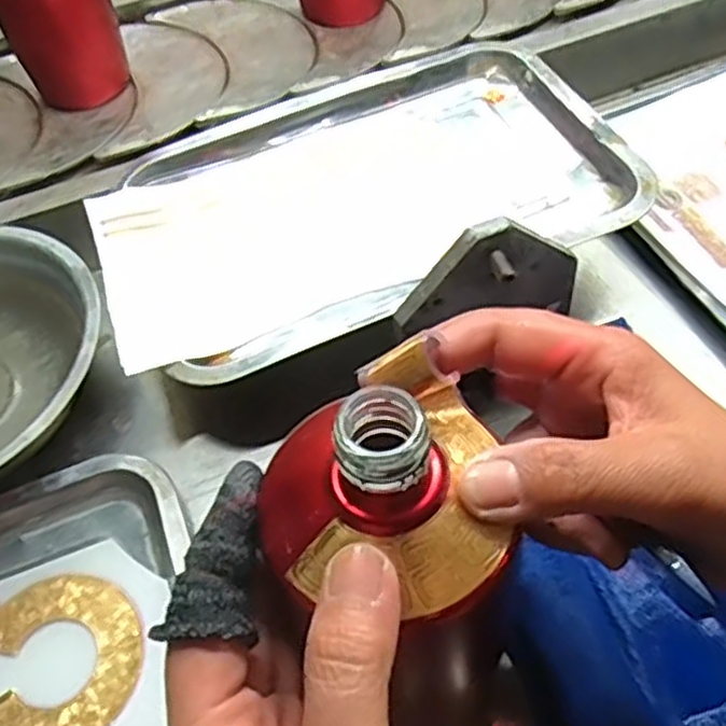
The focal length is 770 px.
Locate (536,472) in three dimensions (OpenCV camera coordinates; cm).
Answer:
(4.8, 3.0, 21.3)

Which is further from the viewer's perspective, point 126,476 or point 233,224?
point 233,224

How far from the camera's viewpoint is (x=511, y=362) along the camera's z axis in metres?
0.25

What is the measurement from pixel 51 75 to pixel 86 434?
29.8 cm

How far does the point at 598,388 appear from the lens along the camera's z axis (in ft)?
0.80

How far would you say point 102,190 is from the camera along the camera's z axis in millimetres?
511

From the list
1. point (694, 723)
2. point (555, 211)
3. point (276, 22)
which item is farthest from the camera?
point (276, 22)

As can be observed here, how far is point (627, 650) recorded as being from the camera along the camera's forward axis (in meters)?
0.33

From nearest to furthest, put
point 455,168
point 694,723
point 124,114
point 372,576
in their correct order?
1. point 372,576
2. point 694,723
3. point 455,168
4. point 124,114

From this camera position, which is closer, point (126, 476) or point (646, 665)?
point (646, 665)

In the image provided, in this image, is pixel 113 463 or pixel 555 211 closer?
pixel 113 463

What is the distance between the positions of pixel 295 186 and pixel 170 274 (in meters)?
0.11

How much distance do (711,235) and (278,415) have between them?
0.30 m

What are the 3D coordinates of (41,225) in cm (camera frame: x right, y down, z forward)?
(-20.5, -8.7, 49.2)

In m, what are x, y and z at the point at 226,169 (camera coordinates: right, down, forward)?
(-0.093, -0.131, 0.525)

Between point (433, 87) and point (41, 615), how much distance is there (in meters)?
0.42

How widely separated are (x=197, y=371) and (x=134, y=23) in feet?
1.31

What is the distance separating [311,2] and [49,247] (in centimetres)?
32.1

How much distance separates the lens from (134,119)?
0.59 metres

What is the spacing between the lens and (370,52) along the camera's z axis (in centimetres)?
61.9

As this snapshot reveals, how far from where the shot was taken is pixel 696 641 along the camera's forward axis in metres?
0.33

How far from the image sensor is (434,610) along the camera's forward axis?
0.21 metres

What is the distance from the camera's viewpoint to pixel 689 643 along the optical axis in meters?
0.33
